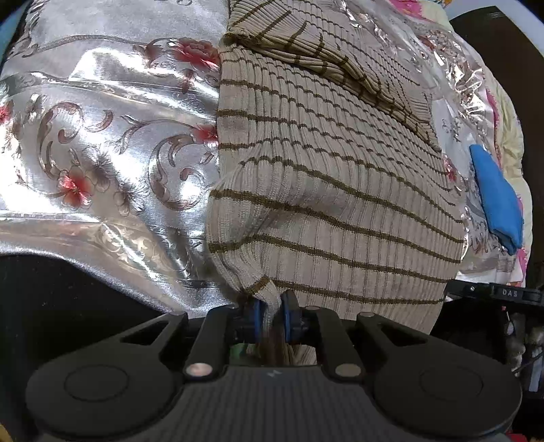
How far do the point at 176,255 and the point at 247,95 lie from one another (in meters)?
0.122

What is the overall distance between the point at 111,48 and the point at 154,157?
0.362ft

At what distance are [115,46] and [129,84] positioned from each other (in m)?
0.047

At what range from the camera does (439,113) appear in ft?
1.275

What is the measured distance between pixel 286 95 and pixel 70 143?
0.533 ft

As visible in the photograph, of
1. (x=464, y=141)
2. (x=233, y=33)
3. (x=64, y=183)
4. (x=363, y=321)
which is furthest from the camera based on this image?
(x=464, y=141)

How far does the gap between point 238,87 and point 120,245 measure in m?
0.134

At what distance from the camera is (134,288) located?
125 mm

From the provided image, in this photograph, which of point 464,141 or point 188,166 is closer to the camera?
point 188,166

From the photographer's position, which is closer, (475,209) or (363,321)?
(363,321)

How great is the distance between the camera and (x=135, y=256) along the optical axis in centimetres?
13.1

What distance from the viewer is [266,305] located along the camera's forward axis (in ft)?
0.416

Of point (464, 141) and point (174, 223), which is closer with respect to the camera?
point (174, 223)

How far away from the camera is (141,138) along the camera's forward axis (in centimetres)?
13.3

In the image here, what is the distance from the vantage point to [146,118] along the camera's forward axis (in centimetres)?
13.6

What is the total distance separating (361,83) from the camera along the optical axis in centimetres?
23.9

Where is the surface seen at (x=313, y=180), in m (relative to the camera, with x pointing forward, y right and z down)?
(0.157, 0.025, -0.035)

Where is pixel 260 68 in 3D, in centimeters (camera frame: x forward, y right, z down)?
(17.5, -1.1, -13.7)

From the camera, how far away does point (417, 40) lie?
1.740 feet

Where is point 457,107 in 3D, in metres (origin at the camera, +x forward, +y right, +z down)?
(0.547, 0.561, -0.391)

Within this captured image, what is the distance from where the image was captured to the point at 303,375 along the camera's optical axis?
0.058 meters

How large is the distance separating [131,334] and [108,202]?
0.089 metres

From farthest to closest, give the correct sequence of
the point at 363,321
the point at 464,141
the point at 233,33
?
the point at 464,141
the point at 233,33
the point at 363,321
